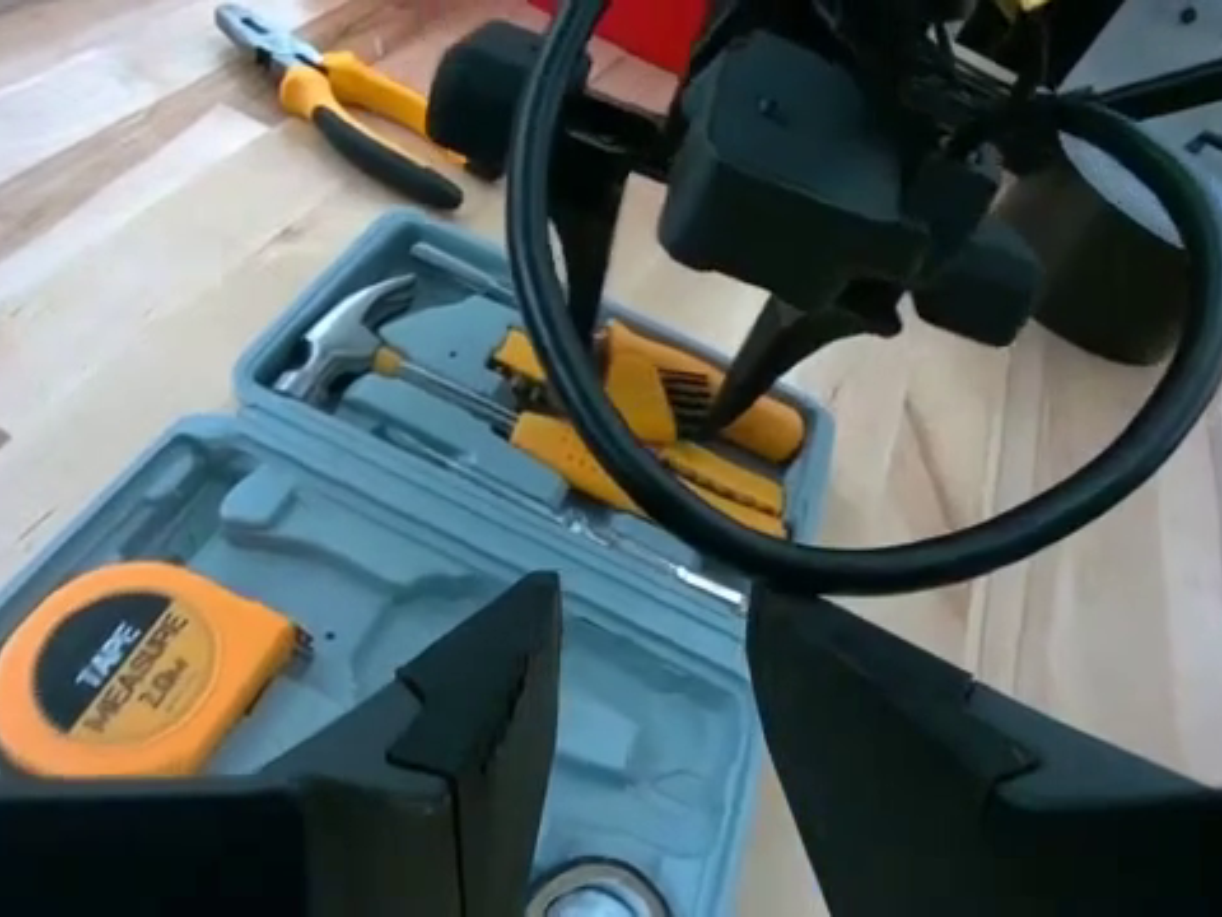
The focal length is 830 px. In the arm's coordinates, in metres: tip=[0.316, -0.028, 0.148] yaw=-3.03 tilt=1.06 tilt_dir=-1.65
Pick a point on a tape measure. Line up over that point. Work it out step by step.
Tape measure: at (138, 663)
Spot straight below the gripper: (671, 610)
Error right in the image ≈ -0.090 m
Error up in the image ≈ 0.036 m, ignoring height (the point only appears below the landing spot because of the viewpoint)
Image right, in the arm's axes = (cos(yaw), sin(yaw)) = (cos(-3.03), sin(-3.03)) = (-0.994, -0.111)
Image up, in the arm's axes = (-sin(yaw), cos(yaw)) = (0.111, -0.994)
Move = error right × image right + error up × image up = -0.090 × (-0.994, -0.111) + 0.036 × (0.111, -0.994) = (0.093, -0.026) m
Target = tip + move = (0.316, -0.028) + (0.093, -0.026) = (0.409, -0.054) m
Distance to move = √(0.093² + (-0.026)²) = 0.097 m
Lined up before moving (within 0.02 m)? 0.097 ≥ 0.02, so no
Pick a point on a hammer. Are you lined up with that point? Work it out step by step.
Hammer: at (347, 352)
Spot straight below the gripper: (671, 610)
Error right in the image ≈ -0.061 m
Error up in the image ≈ 0.160 m
Image right, in the arm's axes = (cos(yaw), sin(yaw)) = (cos(-3.03), sin(-3.03)) = (-0.994, -0.111)
Image up, in the arm's axes = (-sin(yaw), cos(yaw)) = (0.111, -0.994)
Move = error right × image right + error up × image up = -0.061 × (-0.994, -0.111) + 0.160 × (0.111, -0.994) = (0.078, -0.152) m
Target = tip + move = (0.316, -0.028) + (0.078, -0.152) = (0.394, -0.180) m
Distance to move = √(0.078² + (-0.152)²) = 0.171 m
Lined up (within 0.02 m)? 0.171 ≥ 0.02, so no
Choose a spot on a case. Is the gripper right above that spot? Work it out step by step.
Case: at (365, 513)
Spot straight below the gripper: (671, 610)
Error right in the image ≈ -0.044 m
Error up in the image ≈ 0.095 m
Image right, in the arm's axes = (cos(yaw), sin(yaw)) = (cos(-3.03), sin(-3.03)) = (-0.994, -0.111)
Image up, in the arm's axes = (-sin(yaw), cos(yaw)) = (0.111, -0.994)
Move = error right × image right + error up × image up = -0.044 × (-0.994, -0.111) + 0.095 × (0.111, -0.994) = (0.054, -0.090) m
Target = tip + move = (0.316, -0.028) + (0.054, -0.090) = (0.370, -0.118) m
Distance to move = √(0.054² + (-0.090)²) = 0.105 m
Lined up (within 0.02 m)? 0.105 ≥ 0.02, so no
